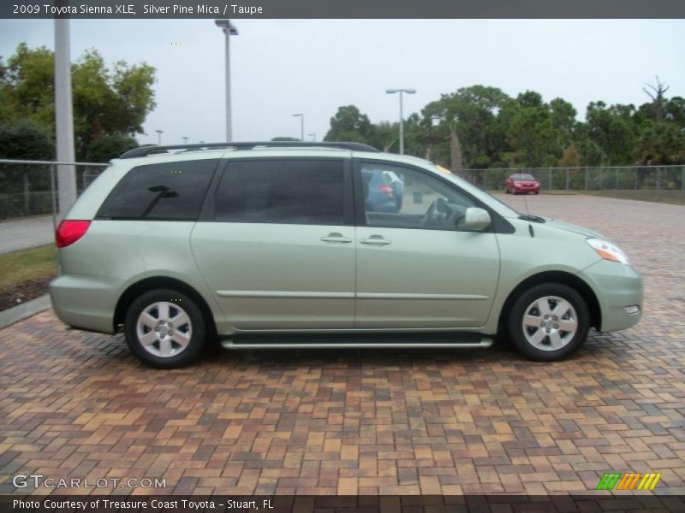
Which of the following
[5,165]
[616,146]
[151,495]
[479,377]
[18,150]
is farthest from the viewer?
[616,146]

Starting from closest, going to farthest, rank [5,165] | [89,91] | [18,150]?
[5,165]
[18,150]
[89,91]

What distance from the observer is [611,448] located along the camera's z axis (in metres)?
3.84

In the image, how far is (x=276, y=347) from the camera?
5.21 meters

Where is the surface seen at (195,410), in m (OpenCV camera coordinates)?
(-1.02, 1.07, 4.52)

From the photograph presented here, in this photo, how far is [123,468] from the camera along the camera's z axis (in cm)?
368

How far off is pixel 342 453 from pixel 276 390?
1197 mm

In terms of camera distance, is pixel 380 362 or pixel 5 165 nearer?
pixel 380 362

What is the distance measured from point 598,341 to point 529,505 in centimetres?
322

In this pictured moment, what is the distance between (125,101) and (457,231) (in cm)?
2945

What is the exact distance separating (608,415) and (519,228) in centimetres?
167

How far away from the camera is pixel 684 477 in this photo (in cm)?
349

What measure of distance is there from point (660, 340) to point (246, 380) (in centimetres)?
382

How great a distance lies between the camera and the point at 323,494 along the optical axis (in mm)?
3377

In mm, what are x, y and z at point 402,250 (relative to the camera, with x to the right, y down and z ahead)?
(472, -44, 5172)

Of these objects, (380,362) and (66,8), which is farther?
(66,8)

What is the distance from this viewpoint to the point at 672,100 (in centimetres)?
6147

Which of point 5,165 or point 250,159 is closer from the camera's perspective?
point 250,159

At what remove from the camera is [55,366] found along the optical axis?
556 cm

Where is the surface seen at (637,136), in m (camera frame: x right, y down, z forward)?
(27.93, -11.39, 61.69)

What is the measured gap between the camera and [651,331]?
6379 millimetres

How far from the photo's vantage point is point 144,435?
4.12m

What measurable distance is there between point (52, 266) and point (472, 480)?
27.6ft
